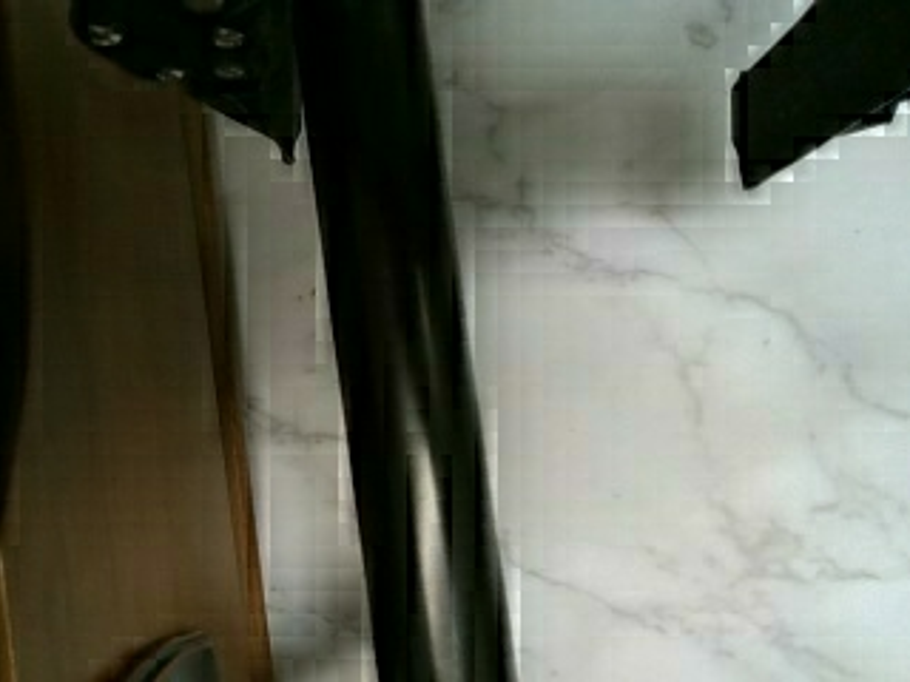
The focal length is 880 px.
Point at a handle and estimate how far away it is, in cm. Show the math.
Position in the image: (393, 370)
Endpoints: (337, 349), (464, 332)
Span in pixels = √((464 - 337)² + (349 - 332)²) = 128 px
Actual span ≈ 2.0 cm
Depth = focal length · actual span / span in pixels = 880 · 2.0 / 128 = 13.8 cm
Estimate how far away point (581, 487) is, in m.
0.207
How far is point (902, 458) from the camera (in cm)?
19.5
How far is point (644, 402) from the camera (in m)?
0.205
